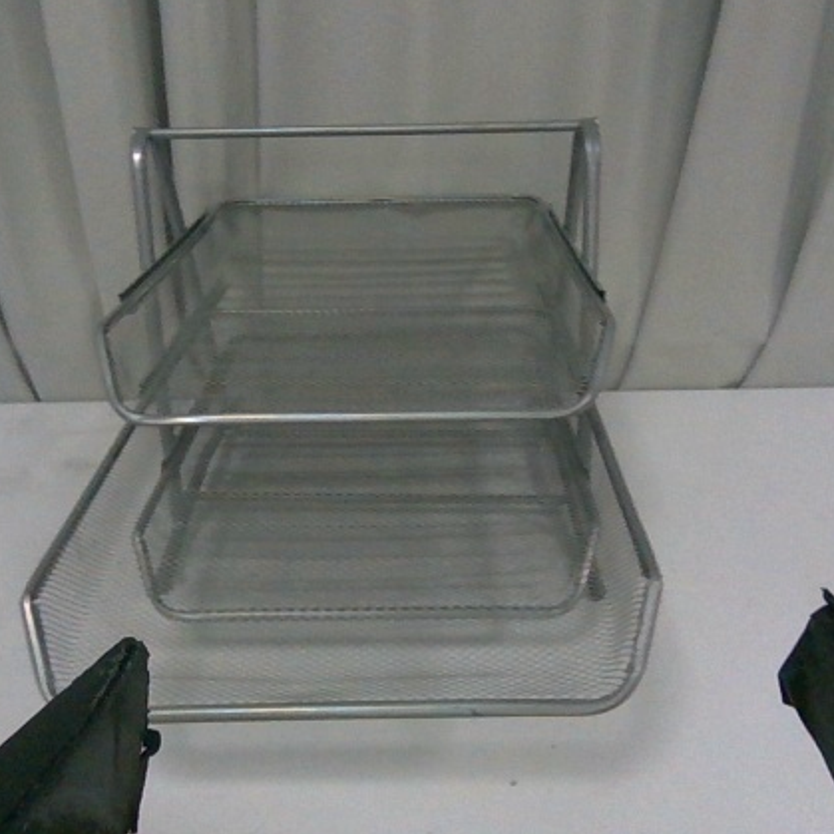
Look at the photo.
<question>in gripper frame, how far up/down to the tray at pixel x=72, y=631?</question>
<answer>For the arm to point straight at the tray at pixel x=72, y=631, its up/down shift in the gripper frame is 15.8 cm down.</answer>
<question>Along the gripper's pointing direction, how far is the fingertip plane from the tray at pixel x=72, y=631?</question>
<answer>The axial distance from the jaws to the tray at pixel x=72, y=631 is 17.6 cm.</answer>
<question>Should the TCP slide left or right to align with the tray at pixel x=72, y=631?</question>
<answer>The tray at pixel x=72, y=631 lies to the gripper's left.</answer>
